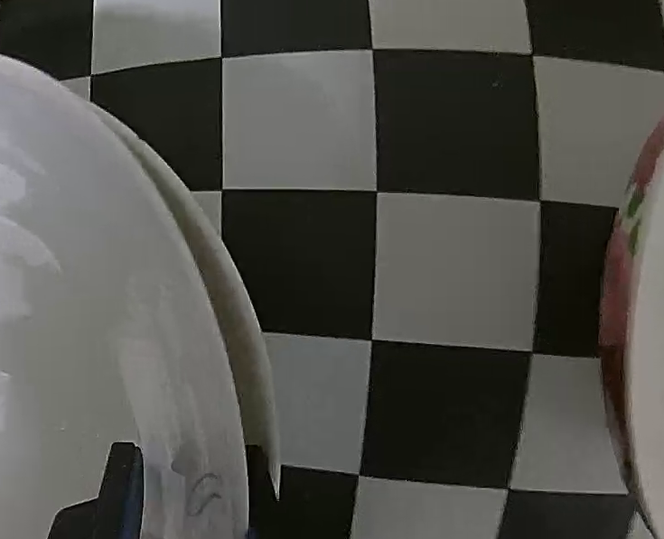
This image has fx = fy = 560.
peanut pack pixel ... not in this picture
